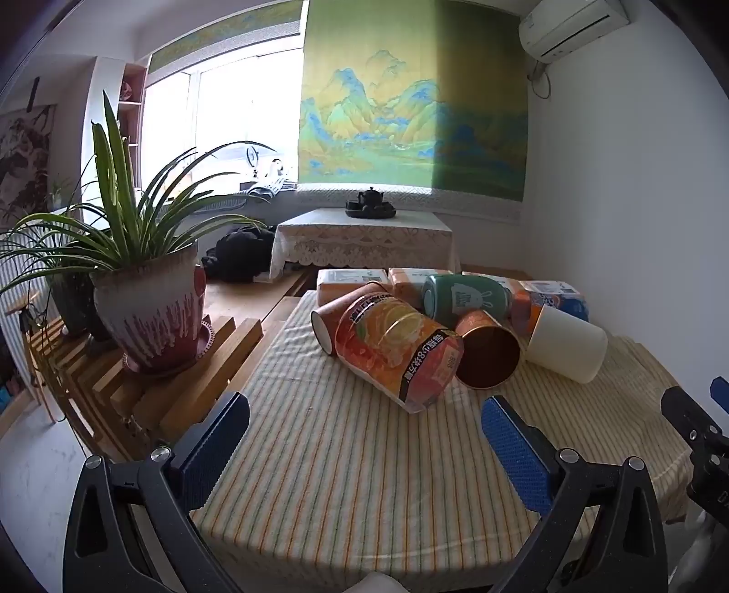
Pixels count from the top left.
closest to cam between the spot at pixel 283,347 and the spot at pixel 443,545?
the spot at pixel 443,545
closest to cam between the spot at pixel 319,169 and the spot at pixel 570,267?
the spot at pixel 570,267
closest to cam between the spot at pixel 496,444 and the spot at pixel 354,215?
the spot at pixel 496,444
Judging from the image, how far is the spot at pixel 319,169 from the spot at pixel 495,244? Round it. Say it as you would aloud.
one hundred twenty-five centimetres
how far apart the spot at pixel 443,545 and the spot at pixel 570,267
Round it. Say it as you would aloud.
one hundred fifty-two centimetres
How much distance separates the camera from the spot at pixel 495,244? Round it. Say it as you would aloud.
one hundred seventy-one centimetres
